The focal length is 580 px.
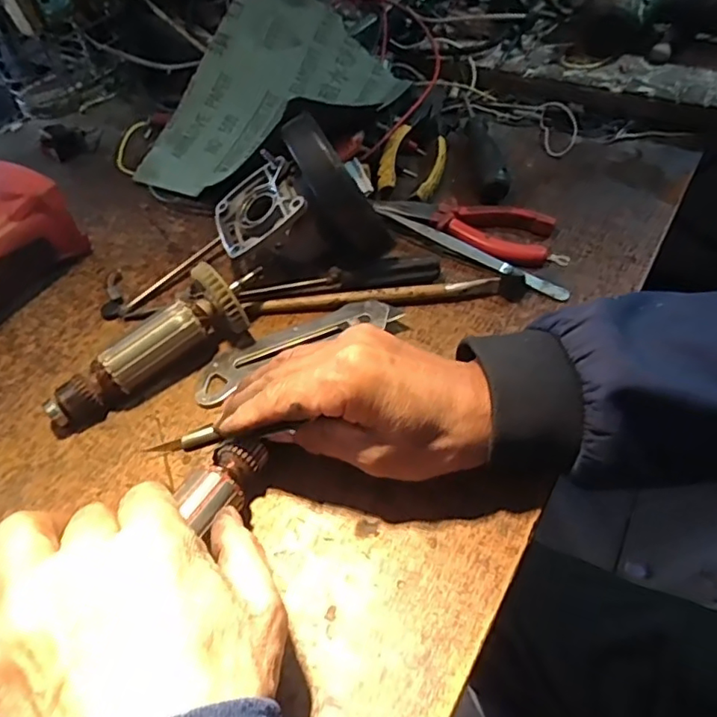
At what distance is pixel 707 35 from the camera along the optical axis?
534 mm

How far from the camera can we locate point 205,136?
1.701 ft

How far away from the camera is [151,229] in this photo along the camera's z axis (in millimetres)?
471

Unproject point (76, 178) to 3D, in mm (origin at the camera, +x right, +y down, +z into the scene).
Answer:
(-249, -159, 516)

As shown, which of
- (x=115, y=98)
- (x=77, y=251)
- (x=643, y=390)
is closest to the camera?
(x=643, y=390)

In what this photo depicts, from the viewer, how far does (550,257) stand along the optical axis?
0.43 meters

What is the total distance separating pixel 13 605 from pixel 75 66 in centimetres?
61.3

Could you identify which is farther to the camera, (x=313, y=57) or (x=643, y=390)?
(x=313, y=57)

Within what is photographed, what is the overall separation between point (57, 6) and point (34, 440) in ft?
1.34

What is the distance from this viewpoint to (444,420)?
0.28 meters

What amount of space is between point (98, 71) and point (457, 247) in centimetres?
46.1

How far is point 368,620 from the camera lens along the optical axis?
0.28 meters

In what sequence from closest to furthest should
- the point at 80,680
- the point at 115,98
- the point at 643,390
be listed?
the point at 80,680 < the point at 643,390 < the point at 115,98

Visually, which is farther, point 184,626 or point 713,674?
point 713,674

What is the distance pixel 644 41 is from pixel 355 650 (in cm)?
56.6

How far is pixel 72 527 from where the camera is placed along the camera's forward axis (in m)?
0.24

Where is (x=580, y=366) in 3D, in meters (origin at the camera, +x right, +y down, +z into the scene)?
(0.109, 0.004, 0.286)

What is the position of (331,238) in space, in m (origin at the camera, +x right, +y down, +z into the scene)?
(-0.019, -0.084, 0.411)

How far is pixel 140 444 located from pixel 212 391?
52mm

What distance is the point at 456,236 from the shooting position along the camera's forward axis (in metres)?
0.43

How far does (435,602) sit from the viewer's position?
0.28 m

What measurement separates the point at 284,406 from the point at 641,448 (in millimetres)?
176

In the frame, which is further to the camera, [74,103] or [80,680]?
[74,103]
